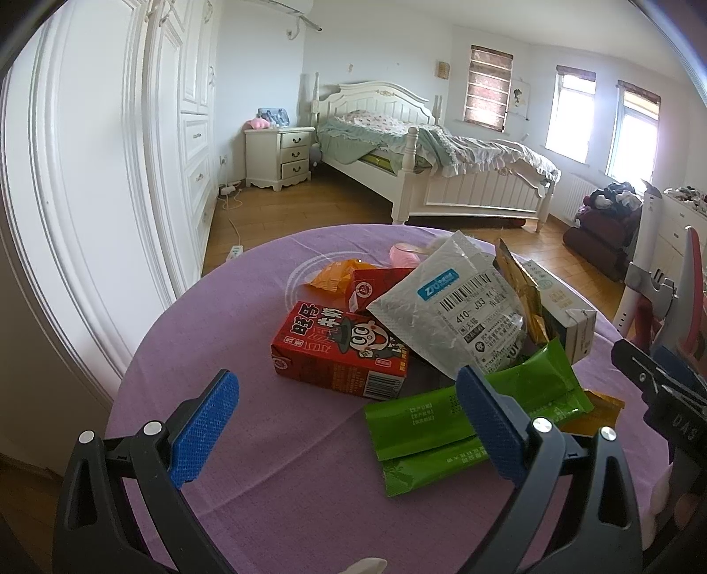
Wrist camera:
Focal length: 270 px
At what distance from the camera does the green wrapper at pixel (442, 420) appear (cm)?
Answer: 13.3
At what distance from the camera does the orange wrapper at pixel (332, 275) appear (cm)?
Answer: 22.9
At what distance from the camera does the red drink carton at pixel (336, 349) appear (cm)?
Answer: 16.0
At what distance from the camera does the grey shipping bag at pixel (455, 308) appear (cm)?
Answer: 16.5
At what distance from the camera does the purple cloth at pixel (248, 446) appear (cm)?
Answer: 13.3
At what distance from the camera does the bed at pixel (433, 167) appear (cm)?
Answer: 139.1
